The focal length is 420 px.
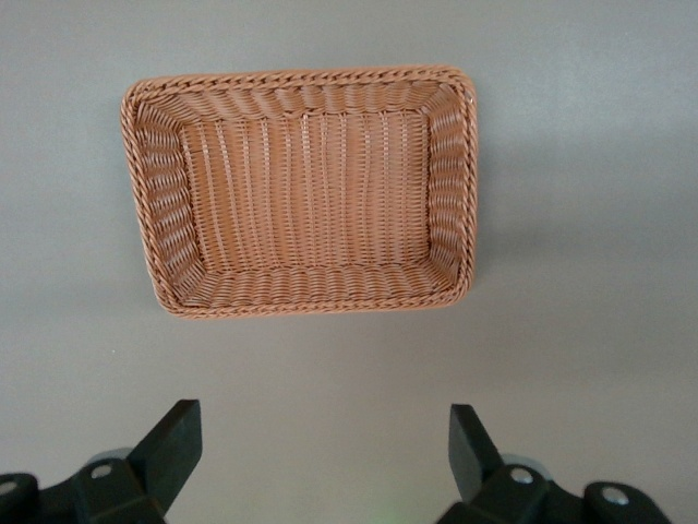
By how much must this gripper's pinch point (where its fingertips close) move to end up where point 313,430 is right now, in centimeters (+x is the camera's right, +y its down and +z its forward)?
(-4.3, 16.3, 41.5)

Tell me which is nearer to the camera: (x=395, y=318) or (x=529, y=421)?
(x=395, y=318)

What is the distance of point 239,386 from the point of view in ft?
1.83

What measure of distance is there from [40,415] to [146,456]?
591mm

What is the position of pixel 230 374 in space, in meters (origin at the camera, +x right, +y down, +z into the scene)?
(-0.159, 0.141, 0.551)

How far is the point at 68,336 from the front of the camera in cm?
52.8

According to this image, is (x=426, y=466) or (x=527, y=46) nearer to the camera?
(x=527, y=46)

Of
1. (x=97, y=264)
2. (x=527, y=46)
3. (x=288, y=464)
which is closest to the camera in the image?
(x=527, y=46)

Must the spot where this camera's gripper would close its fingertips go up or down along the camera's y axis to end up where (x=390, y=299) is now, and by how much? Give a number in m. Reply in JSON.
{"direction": "up", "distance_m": 0.026}

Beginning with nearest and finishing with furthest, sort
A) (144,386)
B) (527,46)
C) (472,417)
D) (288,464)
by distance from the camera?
1. (472,417)
2. (527,46)
3. (144,386)
4. (288,464)

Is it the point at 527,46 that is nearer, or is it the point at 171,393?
the point at 527,46

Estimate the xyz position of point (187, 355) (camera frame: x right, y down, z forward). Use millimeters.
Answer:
(-213, 114, 541)

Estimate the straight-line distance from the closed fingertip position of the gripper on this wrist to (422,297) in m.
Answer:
0.31

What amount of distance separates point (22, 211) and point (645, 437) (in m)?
0.86

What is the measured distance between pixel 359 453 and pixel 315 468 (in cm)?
6.7

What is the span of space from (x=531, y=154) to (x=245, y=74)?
321 mm

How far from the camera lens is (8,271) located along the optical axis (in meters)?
0.50

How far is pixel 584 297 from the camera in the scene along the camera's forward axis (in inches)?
21.04

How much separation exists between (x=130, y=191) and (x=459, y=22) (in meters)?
0.41

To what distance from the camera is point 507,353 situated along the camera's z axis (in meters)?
0.55

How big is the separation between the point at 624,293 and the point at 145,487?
0.58 metres

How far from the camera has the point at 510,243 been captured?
0.51 m

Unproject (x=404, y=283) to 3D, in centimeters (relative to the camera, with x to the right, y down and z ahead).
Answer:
(5.9, 1.9, 48.4)

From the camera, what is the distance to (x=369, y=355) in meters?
0.55

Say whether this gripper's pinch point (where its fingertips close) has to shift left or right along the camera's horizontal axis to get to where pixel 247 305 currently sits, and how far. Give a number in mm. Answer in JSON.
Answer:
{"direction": "left", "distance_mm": 106}

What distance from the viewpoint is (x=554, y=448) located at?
0.60 m

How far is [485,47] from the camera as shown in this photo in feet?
1.47
